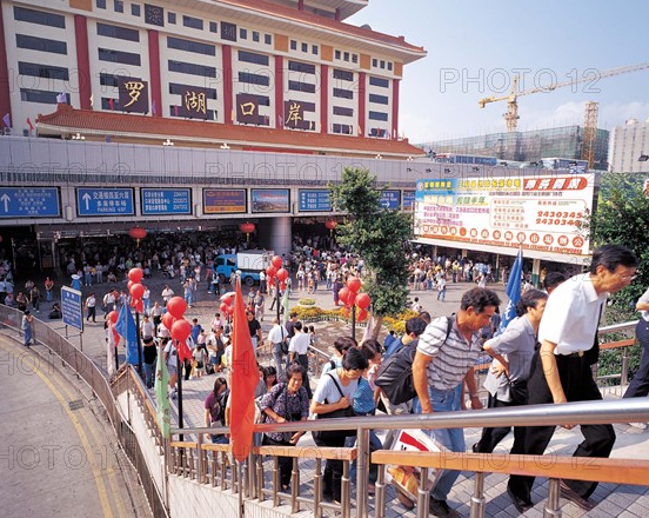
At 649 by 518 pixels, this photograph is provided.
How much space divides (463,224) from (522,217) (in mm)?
3893

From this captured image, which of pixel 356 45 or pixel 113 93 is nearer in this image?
pixel 113 93

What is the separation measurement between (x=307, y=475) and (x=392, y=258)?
8.55 meters

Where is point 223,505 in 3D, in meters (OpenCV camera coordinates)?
(-1.16, 2.84, 4.79)

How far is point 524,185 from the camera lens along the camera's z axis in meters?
21.1

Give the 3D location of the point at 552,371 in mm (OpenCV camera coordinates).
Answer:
(1483, 731, 2721)

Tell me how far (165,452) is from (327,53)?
42.8m

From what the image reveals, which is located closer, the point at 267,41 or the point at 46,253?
the point at 46,253

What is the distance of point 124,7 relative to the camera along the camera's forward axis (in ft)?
104

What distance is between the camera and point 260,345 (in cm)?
1238

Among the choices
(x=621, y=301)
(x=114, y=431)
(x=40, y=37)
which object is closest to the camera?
(x=621, y=301)

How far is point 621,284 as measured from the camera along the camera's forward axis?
2736mm

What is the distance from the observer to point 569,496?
2732 mm

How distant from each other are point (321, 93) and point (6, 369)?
3736 cm

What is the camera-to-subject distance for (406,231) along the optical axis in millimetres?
12619

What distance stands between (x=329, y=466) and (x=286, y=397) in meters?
1.10

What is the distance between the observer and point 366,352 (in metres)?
4.87

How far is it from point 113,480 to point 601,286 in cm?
891

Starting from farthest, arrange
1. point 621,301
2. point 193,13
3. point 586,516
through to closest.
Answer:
1. point 193,13
2. point 621,301
3. point 586,516

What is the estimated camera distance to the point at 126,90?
3164 centimetres

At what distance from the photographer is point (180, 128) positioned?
30046mm

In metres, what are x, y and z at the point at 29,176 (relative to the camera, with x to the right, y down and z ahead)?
(-14.24, -4.01, 19.77)

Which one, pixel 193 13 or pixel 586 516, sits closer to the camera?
pixel 586 516
